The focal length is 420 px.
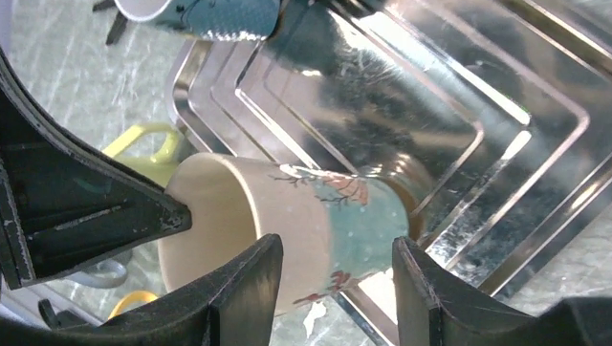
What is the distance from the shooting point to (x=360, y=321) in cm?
31.6

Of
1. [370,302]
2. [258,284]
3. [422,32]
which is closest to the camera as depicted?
[258,284]

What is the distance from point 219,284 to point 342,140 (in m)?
0.244

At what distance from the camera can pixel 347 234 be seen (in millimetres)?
224

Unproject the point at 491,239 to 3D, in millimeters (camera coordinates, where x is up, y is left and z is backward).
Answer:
(-46, -128, -271)

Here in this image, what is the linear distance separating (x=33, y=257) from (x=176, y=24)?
170 mm

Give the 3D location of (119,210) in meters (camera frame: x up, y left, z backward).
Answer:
(-0.019, 0.093, -0.219)

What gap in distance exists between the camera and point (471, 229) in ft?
0.910

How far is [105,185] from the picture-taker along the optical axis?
21.2cm

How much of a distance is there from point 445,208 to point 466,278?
0.052 m

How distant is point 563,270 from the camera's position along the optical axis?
24.8cm

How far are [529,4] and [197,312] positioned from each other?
26.9 cm

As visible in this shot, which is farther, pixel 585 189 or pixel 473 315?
pixel 585 189

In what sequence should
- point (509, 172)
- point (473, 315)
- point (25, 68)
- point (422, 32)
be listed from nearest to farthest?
point (473, 315), point (509, 172), point (422, 32), point (25, 68)

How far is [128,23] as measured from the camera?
460mm

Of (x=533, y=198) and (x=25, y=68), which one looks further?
(x=25, y=68)

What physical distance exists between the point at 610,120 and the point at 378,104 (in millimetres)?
154

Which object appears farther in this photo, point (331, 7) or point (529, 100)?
point (331, 7)

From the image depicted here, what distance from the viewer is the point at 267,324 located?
0.412 feet

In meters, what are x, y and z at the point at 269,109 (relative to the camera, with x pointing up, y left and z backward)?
(0.055, 0.031, -0.368)

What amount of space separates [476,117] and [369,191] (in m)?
0.092

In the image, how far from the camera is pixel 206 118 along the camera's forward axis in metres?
0.405

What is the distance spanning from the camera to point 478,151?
275mm
